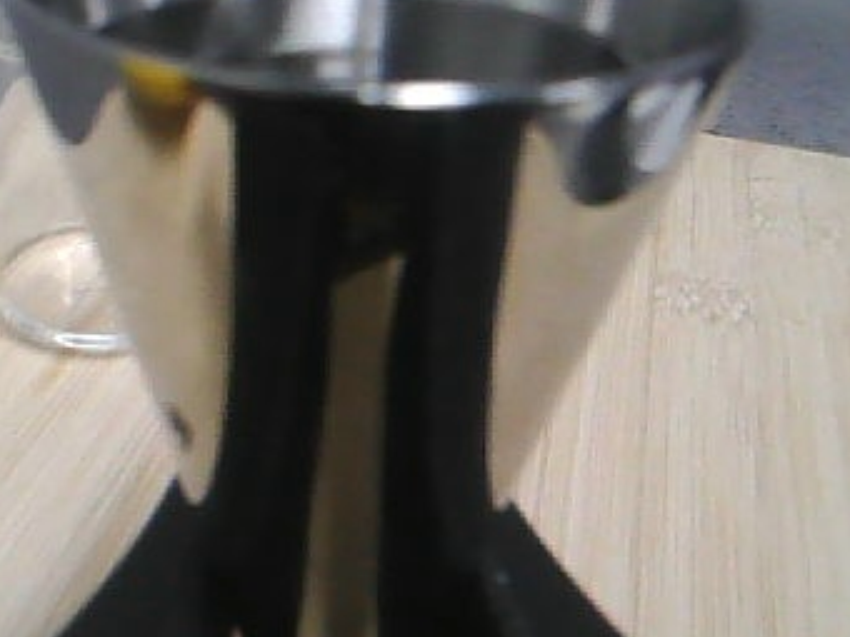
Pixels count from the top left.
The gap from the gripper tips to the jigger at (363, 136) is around 70mm.
